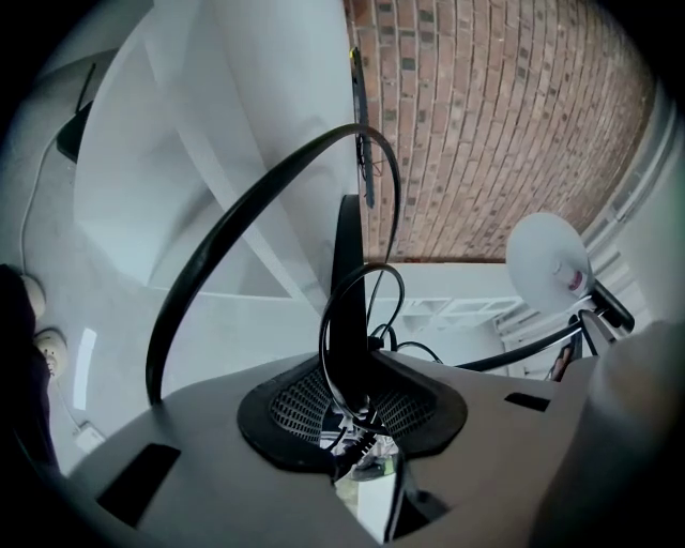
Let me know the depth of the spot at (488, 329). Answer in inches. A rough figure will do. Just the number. 68
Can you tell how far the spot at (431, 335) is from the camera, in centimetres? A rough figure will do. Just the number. 177
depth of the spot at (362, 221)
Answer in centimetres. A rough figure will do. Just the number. 81
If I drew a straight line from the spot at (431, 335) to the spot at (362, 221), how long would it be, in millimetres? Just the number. 1703
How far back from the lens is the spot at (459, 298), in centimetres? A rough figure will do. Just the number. 81
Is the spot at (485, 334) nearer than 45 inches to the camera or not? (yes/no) No
